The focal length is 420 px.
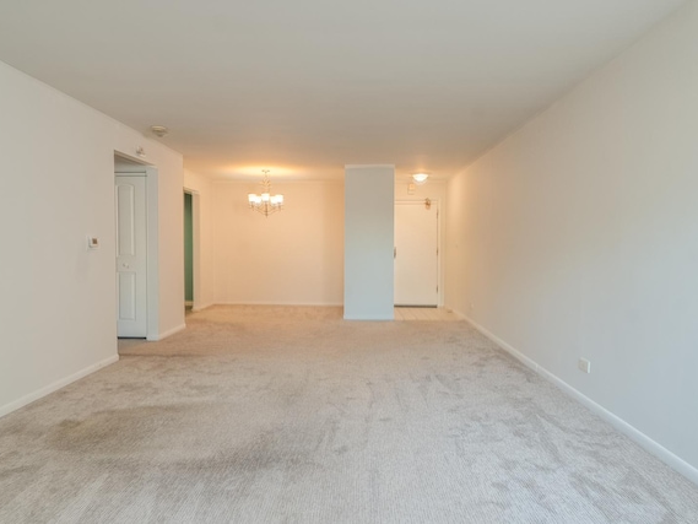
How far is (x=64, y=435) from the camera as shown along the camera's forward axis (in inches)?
103

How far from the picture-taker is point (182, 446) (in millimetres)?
2494

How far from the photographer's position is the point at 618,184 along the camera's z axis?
2790mm

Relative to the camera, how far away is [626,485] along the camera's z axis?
7.00ft

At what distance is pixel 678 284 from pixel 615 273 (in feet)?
1.80

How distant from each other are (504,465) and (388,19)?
8.23 ft

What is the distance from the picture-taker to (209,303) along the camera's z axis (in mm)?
8121

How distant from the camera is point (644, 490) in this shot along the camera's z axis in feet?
6.87

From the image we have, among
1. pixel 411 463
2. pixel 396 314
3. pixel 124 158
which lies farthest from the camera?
pixel 396 314

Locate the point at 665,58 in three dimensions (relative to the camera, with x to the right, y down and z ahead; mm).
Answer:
(1754, -1130, 2392)

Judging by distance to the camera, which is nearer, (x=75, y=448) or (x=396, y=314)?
(x=75, y=448)

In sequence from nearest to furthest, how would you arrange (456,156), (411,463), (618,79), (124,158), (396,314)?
(411,463) → (618,79) → (124,158) → (456,156) → (396,314)

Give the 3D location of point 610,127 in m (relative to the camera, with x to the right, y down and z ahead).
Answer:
(1.77, -0.91, 2.91)

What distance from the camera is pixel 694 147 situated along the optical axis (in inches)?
85.9

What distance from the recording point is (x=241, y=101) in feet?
11.7

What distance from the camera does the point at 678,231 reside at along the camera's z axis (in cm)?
228

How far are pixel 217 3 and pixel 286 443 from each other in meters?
2.47

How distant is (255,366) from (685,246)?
346 cm

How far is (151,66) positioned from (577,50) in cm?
284

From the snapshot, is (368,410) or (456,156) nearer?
(368,410)

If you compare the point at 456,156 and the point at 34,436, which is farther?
the point at 456,156

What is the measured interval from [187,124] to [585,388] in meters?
4.26

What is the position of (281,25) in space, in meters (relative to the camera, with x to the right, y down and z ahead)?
(-0.38, -1.34, 2.39)
